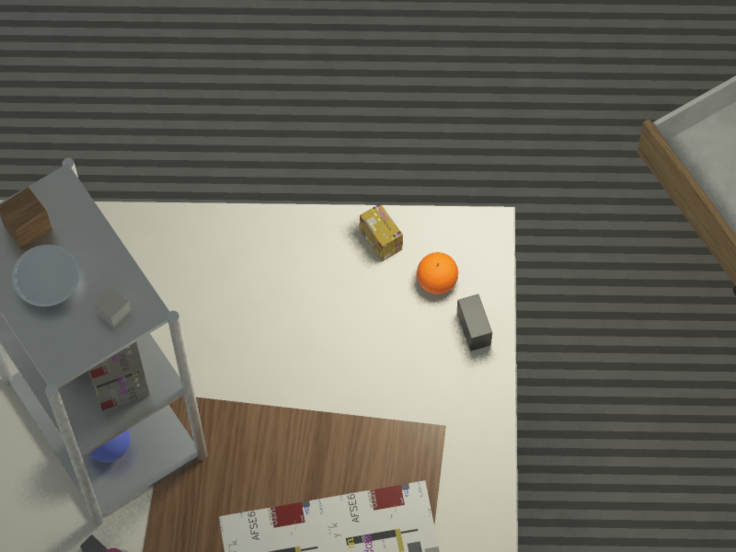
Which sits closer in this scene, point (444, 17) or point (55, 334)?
point (55, 334)

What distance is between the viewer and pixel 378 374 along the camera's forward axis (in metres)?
3.427

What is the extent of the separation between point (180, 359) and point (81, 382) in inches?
7.62

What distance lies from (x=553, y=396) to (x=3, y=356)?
1.386 metres

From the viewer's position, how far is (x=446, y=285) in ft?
11.286

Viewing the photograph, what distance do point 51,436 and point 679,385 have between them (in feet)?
4.808

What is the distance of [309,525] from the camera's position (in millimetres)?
3334

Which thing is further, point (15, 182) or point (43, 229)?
point (15, 182)

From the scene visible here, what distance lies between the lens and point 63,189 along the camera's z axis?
9.762ft

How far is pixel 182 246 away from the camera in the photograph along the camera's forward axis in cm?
351.1

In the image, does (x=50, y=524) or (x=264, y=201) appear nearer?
(x=50, y=524)

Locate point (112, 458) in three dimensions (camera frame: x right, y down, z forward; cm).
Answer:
(-35.9, 25.7, 332.7)

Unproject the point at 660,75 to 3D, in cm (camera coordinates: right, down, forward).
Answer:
(57.9, -39.7, 468.2)

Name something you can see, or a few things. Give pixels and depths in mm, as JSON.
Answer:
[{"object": "box", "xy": [381, 232], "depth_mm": 3457}, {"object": "bowl", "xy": [45, 275], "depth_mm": 2923}]

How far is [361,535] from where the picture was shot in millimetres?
3328

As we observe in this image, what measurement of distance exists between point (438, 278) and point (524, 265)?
3.627 feet

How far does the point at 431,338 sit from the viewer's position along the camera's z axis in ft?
11.319

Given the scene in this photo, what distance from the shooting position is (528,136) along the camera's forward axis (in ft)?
15.190
